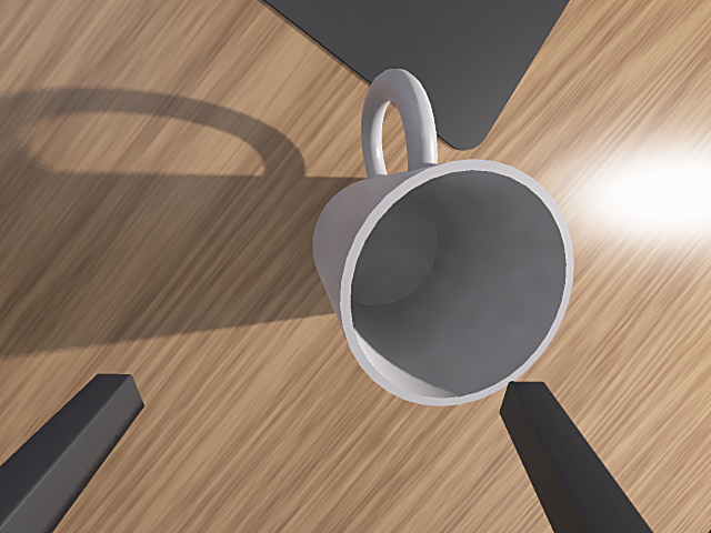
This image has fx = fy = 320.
Question: quick check: the spot at pixel (349, 458) or the spot at pixel (187, 200) closer to cam?
Answer: the spot at pixel (187, 200)

Question: how much further back is the spot at pixel (659, 204) compared to the spot at pixel (173, 160)
No need to be exact.
Answer: approx. 0.07 meters

Question: Find the distance between the mug at (441, 262) and the camera. No need to be exact.
Answer: approx. 0.19 meters

Question: What's the camera's distance to the spot at pixel (330, 150)? No need to be exact.
Answer: approx. 0.18 meters

Question: Of the two, the spot at pixel (546, 202) and the spot at pixel (630, 462), which one is farther back?
Answer: the spot at pixel (630, 462)

Question: What is the direct line distance between the spot at pixel (659, 204) and the mug at (441, 262)? No need to be exact.
Answer: approx. 0.18 meters

